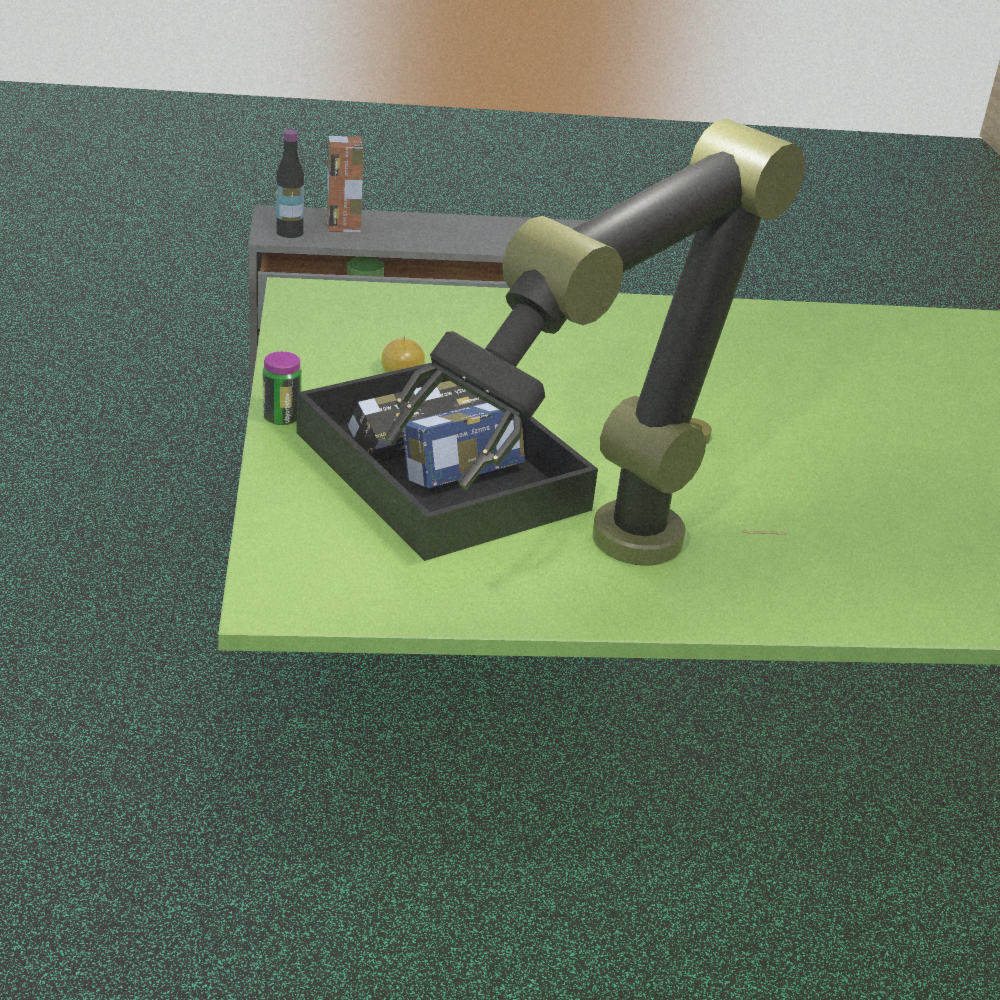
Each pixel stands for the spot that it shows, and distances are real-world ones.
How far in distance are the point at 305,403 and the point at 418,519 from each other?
0.348 metres

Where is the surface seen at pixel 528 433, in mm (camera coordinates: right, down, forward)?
(45, -105, 2334)

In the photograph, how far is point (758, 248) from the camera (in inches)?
215.36

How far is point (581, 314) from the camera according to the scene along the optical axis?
181.7 centimetres

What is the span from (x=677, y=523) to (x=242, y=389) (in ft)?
7.605

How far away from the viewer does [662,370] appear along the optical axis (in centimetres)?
203.3

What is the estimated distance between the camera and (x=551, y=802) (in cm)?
292.6

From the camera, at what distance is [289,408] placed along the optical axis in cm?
237.2

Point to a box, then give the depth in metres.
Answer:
(454, 444), 2.236 metres

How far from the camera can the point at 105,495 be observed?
12.191ft

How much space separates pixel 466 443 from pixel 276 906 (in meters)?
0.973

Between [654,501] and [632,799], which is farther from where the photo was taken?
[632,799]

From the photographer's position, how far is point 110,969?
2500 millimetres

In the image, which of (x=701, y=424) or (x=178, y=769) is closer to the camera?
(x=701, y=424)

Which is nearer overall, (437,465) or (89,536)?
(437,465)

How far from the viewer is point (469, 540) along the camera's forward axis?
83.98 inches

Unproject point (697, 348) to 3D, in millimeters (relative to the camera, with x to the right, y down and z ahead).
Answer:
(270, -207, 2012)

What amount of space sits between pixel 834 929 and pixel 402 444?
1.237m
